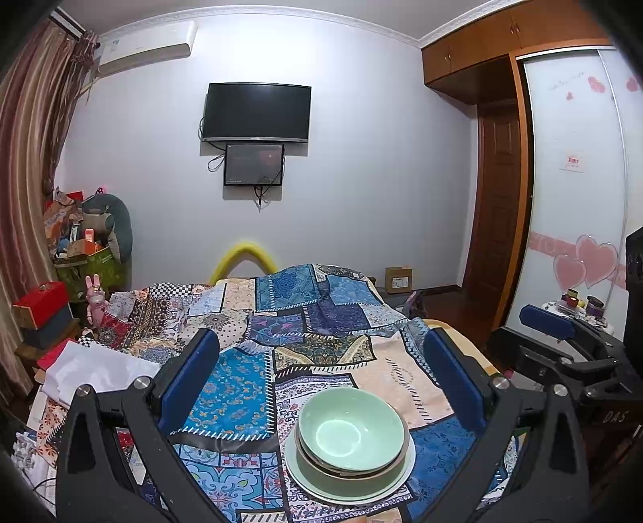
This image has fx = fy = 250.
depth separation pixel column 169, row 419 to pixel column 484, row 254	77.2 inches
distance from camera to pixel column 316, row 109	62.0 inches
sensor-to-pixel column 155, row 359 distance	24.5 inches
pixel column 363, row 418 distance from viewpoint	12.5 inches
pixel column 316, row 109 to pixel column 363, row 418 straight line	72.7 inches
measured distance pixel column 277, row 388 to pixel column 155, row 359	19.1 inches
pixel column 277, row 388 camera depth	17.8 inches
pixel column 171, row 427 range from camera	2.5 inches
